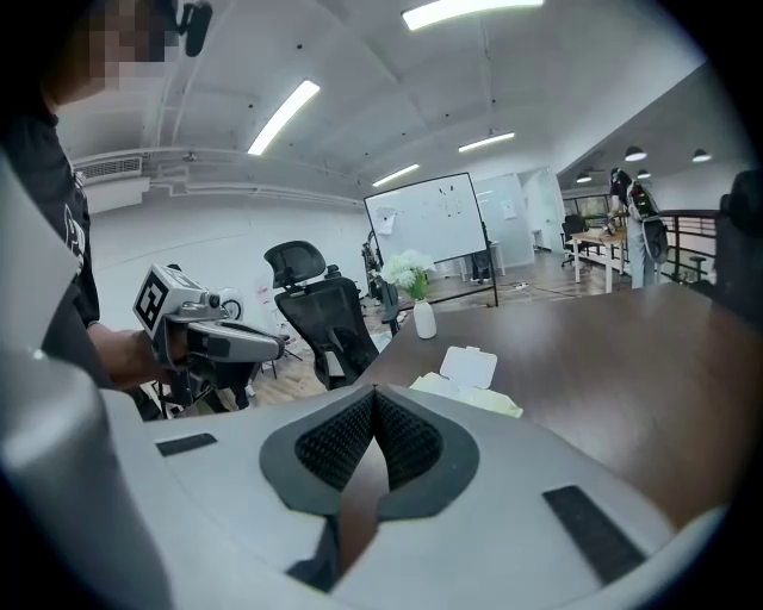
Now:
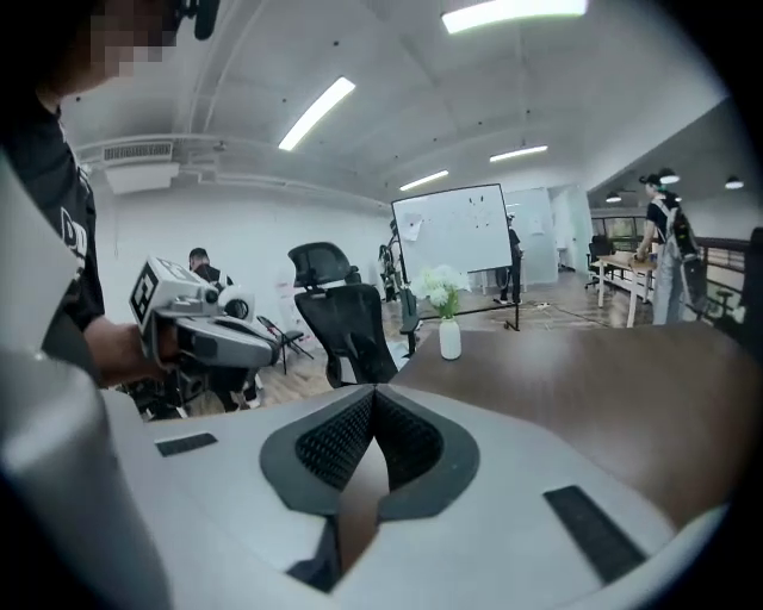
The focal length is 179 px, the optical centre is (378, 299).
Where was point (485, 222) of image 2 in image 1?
[457, 210]
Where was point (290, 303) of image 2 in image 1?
[272, 307]
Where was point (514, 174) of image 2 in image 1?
[484, 162]
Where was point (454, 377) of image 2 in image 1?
[432, 355]
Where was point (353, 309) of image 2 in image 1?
[336, 306]
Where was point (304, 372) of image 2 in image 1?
[294, 374]
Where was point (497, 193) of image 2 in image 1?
[467, 182]
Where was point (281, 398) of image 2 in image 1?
[275, 401]
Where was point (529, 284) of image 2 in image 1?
[507, 267]
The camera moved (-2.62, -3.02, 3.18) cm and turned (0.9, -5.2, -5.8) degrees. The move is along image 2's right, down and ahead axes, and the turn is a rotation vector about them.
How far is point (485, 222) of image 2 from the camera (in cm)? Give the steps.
In image 1: (457, 210)
Lens distortion: too large to triangulate
Estimated depth ≈ 164.6 cm
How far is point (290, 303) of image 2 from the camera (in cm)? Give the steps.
In image 1: (272, 307)
Lens distortion: too large to triangulate
Estimated depth ≈ 303.5 cm
